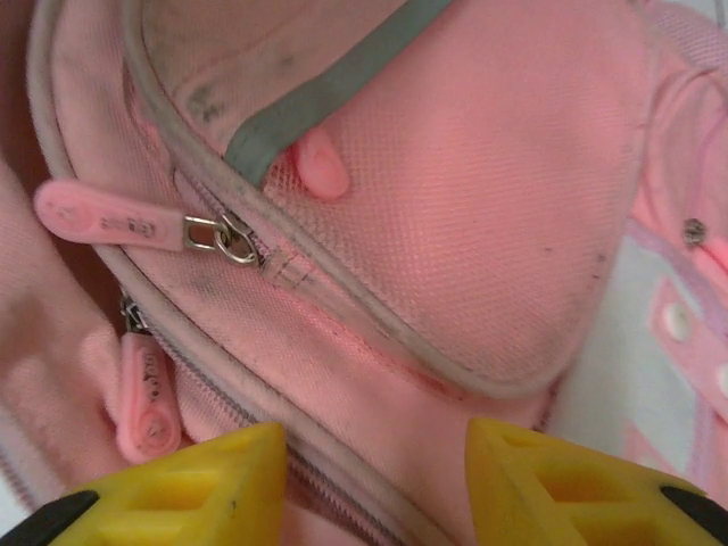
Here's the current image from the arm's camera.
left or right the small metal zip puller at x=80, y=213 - Left.
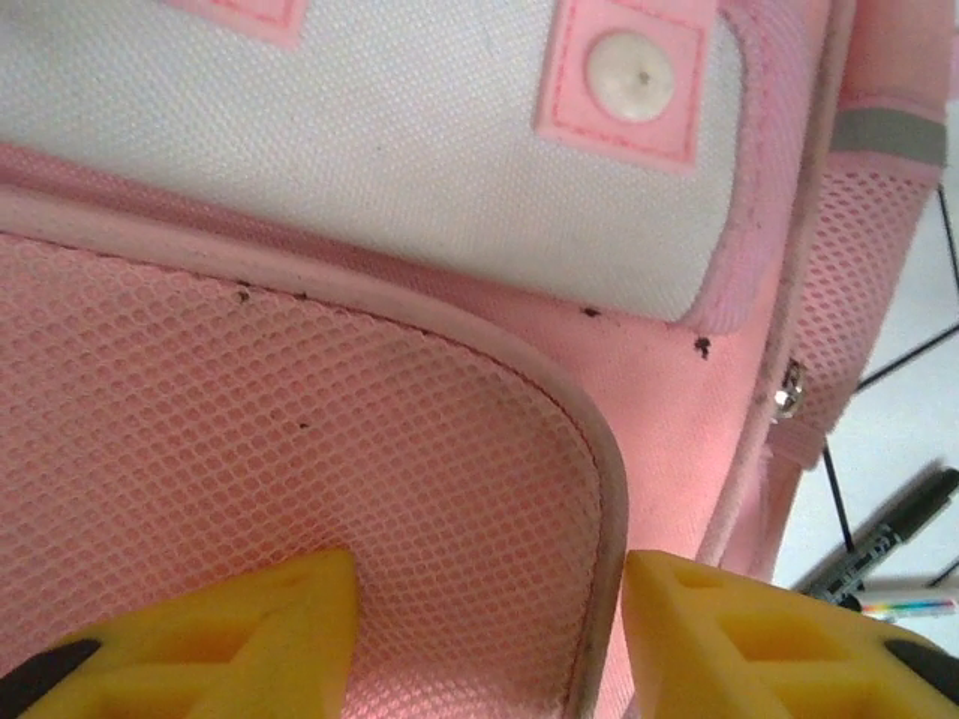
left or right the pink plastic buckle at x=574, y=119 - Right.
